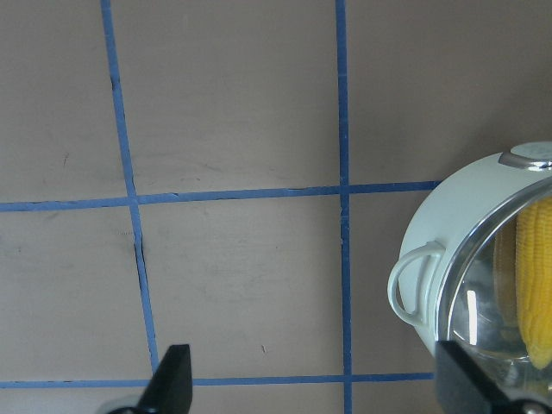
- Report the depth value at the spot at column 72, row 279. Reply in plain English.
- Looking through the camera, the spot at column 72, row 279 is about 47.6 cm away.
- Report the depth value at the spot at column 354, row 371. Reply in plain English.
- The camera is separated from the spot at column 354, row 371 by 48.8 cm.
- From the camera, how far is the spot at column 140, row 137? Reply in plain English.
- The spot at column 140, row 137 appears at a camera distance of 43.4 cm.
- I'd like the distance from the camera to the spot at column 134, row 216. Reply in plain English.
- The range from the camera to the spot at column 134, row 216 is 45.5 cm.
